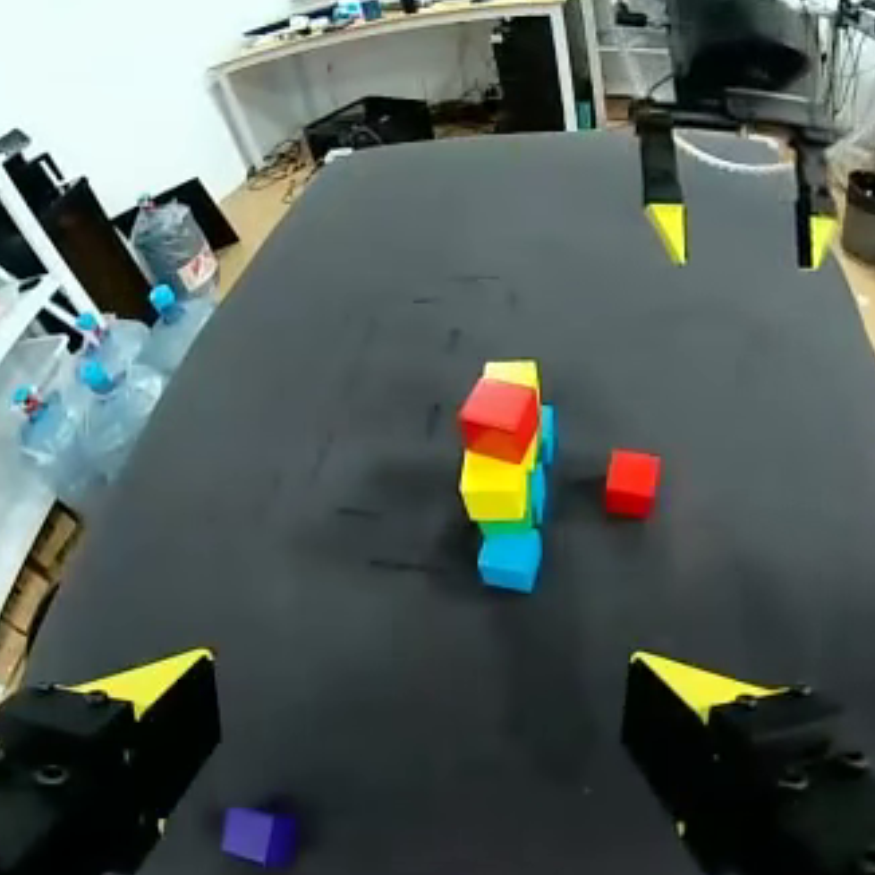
Would moving the purple cube at x=264, y=838 left or right bring it to the horizontal centre of the image?
Right
If the robot picked up the small red plastic cube at x=634, y=471, which horizontal direction would it need to carry it to reach the purple cube at x=264, y=838?
Left
which way does the purple cube at x=264, y=838 need to move to get to the smooth red cube at x=503, y=414? left or right?
Right
Is the smooth red cube at x=503, y=414 slimmer than 0.8 in?
No
Toward the smooth red cube at x=503, y=414 in the image: is the purple cube at x=264, y=838 moved up or down?
Up
Where is the purple cube at x=264, y=838 vertically in the frame compared to the small red plastic cube at x=634, y=471, up or down?
Down
